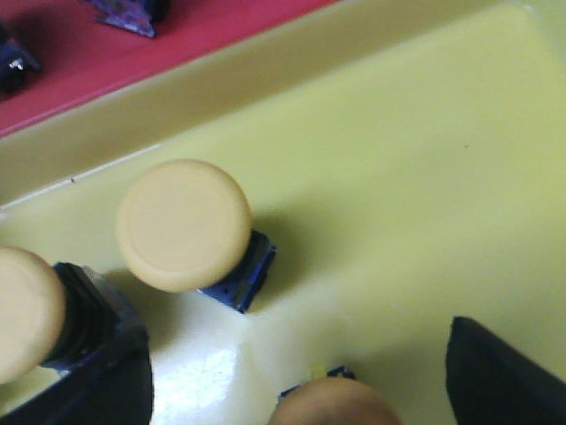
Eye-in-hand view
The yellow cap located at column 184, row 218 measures 3.7 centimetres across.
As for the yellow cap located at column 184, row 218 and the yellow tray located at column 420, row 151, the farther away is the yellow tray.
